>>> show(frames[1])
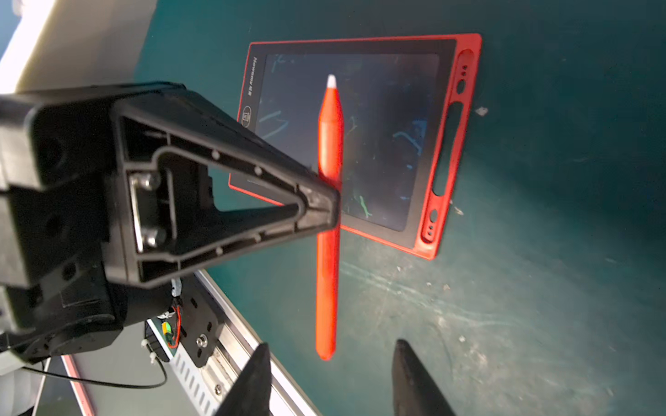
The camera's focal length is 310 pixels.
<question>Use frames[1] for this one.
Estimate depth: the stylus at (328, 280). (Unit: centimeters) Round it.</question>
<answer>Roughly 14 cm</answer>
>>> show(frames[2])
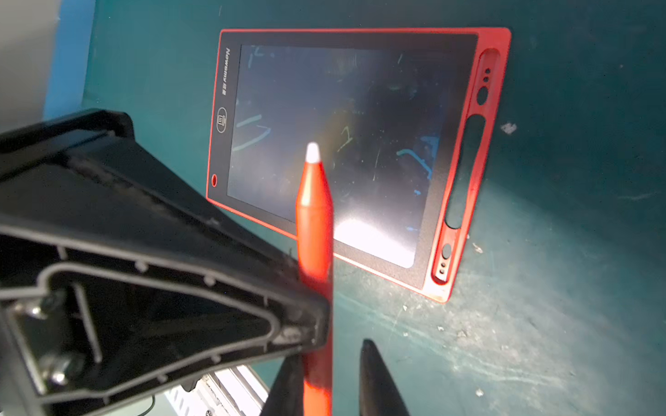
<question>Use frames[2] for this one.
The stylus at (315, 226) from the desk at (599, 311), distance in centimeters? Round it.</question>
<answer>Roughly 16 cm</answer>
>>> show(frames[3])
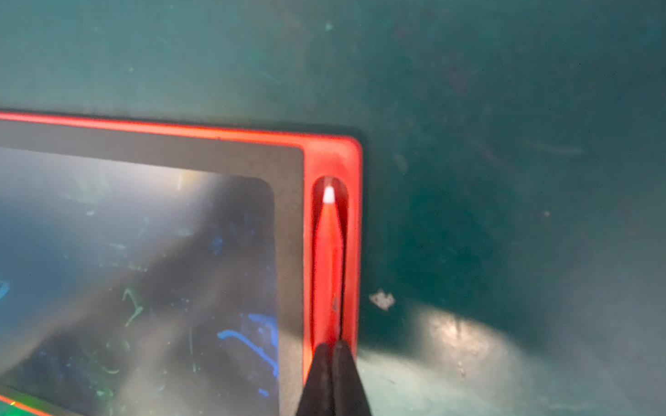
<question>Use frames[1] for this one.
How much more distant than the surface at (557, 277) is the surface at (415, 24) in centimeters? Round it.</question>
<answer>Roughly 4 cm</answer>
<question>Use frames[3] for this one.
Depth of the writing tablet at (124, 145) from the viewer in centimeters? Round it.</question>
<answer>Roughly 9 cm</answer>
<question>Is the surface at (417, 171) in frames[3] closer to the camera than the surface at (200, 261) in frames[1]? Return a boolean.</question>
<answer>True</answer>
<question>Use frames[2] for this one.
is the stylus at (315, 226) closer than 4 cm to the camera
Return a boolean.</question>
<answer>False</answer>
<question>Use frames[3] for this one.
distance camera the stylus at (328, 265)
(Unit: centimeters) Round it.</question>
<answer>Roughly 9 cm</answer>
